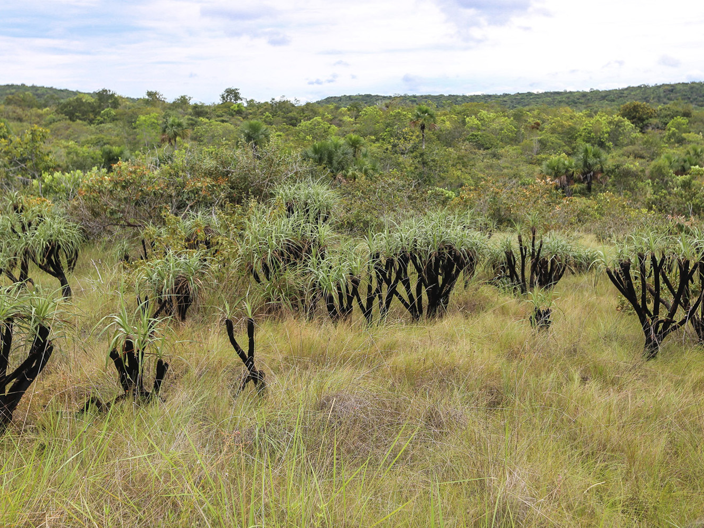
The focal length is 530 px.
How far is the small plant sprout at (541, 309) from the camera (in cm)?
475.4
